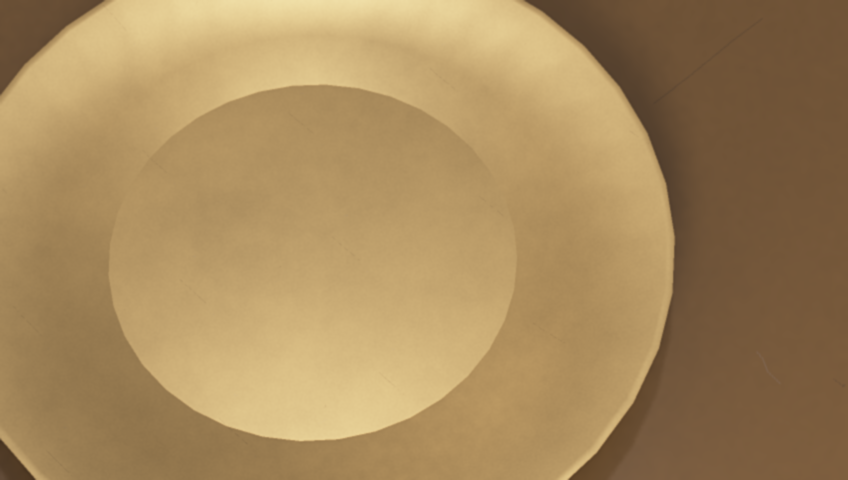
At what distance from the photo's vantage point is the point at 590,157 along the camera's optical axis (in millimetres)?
589

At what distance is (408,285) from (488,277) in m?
0.030

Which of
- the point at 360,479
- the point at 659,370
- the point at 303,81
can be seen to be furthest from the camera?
the point at 303,81

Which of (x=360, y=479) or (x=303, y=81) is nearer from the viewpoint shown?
(x=360, y=479)

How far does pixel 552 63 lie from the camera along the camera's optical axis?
0.606m

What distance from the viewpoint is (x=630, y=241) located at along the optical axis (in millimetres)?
568

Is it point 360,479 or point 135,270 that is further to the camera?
point 135,270

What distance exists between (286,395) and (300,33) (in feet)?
0.508

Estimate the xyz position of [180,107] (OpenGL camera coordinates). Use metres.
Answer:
(-0.095, 0.052, -0.608)

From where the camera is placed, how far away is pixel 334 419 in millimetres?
546

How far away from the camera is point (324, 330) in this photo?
56.4cm

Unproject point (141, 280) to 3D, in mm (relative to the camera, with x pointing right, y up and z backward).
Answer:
(-104, -15, -572)

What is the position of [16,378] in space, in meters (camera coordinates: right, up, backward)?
(-0.140, -0.048, -0.535)

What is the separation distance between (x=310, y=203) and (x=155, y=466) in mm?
121

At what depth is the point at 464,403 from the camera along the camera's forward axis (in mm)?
548

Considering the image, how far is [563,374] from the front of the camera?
546 mm

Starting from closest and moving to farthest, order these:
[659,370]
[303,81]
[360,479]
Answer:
[360,479] → [659,370] → [303,81]

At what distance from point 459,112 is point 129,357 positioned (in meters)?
0.160

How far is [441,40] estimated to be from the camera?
0.618 meters

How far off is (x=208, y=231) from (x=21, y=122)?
3.23 inches

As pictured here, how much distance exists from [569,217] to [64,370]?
0.192m

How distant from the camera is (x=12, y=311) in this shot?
551 mm
